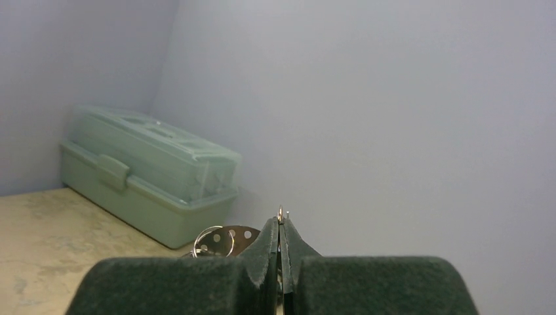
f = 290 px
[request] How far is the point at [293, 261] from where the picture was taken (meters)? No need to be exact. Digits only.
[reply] 0.08
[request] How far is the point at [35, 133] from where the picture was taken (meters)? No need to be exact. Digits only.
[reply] 0.65
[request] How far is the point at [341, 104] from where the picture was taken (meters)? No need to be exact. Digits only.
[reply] 0.70
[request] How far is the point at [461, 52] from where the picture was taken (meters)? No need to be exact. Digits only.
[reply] 0.61
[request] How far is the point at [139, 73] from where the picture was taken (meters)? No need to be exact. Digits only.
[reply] 0.84
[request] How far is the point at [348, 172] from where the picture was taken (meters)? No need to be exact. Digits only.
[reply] 0.71
